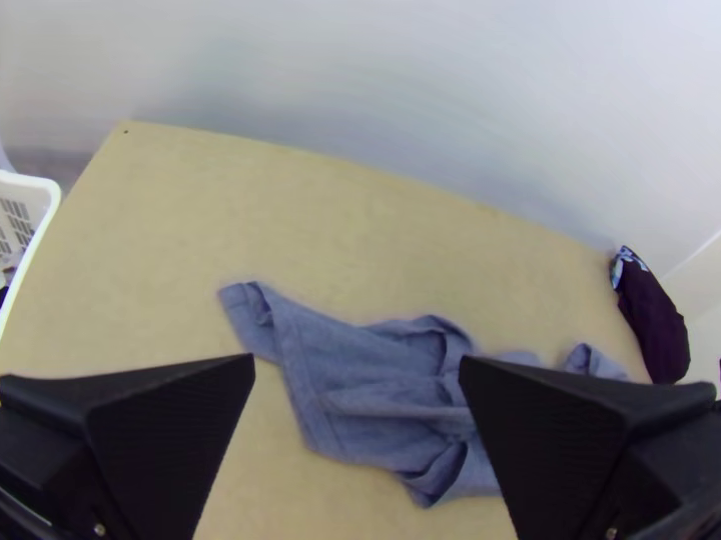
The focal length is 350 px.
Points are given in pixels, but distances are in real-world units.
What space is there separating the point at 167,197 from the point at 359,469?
1.185 feet

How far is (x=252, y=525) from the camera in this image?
0.719 ft

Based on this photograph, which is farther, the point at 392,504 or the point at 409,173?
the point at 409,173

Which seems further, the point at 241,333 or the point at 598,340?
the point at 598,340

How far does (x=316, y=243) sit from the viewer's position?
39.2cm

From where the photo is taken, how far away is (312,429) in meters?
0.277

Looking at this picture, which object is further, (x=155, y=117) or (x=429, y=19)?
(x=155, y=117)

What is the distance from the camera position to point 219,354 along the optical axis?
0.955 ft

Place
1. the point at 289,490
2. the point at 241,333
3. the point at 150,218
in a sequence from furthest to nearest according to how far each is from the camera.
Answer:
the point at 150,218 > the point at 241,333 > the point at 289,490

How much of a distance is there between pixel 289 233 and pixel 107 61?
0.422m

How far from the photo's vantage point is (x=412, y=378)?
1.063ft

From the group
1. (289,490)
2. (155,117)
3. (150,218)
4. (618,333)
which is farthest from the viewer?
(618,333)

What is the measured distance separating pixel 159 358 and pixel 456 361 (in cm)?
28.6

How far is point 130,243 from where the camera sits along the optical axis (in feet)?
1.026

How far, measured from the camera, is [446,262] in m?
0.445

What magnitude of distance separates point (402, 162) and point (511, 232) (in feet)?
0.724

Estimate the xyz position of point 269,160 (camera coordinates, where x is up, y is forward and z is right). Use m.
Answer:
(0.149, 0.441, -0.122)

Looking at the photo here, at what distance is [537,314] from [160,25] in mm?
684

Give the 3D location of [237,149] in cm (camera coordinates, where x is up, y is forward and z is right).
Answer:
(16.6, 43.3, -16.7)

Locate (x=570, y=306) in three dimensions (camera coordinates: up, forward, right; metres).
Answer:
(-0.059, 0.495, 0.348)

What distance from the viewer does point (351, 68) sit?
0.431m

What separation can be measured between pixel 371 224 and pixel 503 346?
0.753 ft

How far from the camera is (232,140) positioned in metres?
0.439
